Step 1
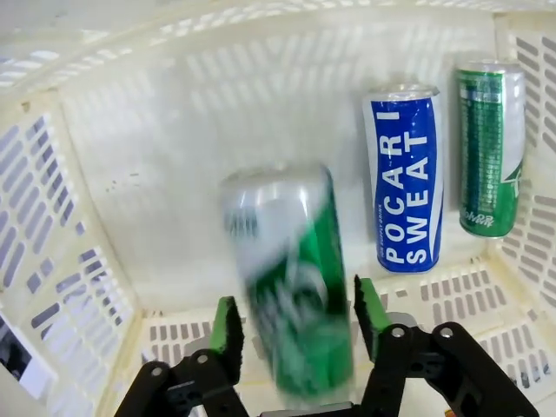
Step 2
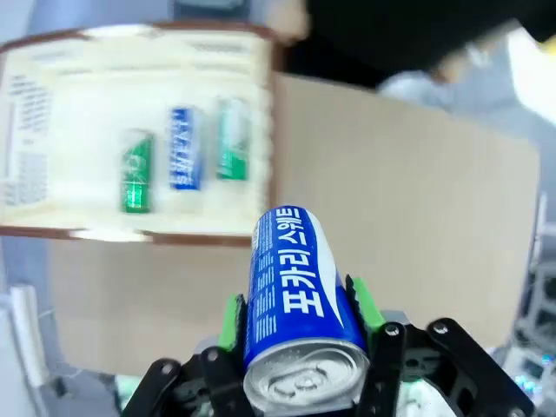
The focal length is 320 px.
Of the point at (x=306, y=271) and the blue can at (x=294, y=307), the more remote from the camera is the point at (x=306, y=271).
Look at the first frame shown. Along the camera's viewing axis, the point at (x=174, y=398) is eighty-nine millimetres out.
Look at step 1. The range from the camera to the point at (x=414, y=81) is two hundred one millimetres.
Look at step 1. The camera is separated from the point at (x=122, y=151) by two hundred twelve millimetres.
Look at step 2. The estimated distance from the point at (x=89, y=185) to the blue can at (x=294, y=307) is four hundred seventy-four millimetres.
